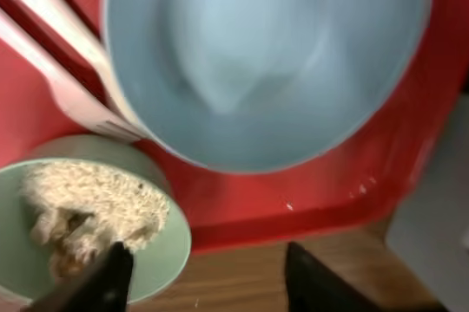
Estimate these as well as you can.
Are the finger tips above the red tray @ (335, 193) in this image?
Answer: No.
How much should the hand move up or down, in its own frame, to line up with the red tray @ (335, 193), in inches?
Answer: The up/down offset of the red tray @ (335, 193) from the tool axis, in the gripper's frame, is 1.9 inches down.
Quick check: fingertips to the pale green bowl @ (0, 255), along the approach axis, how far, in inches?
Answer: About 1.6 inches, forward only.
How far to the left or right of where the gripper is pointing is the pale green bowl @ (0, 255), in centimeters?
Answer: 11.0 centimeters left to line up with the pale green bowl @ (0, 255).
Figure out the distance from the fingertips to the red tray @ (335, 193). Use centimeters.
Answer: About 15.8 centimeters straight-line.
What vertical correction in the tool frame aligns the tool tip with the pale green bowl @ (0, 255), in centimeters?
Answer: The up/down move of the end effector in its own frame that lines it up with the pale green bowl @ (0, 255) is 4.1 centimeters down.
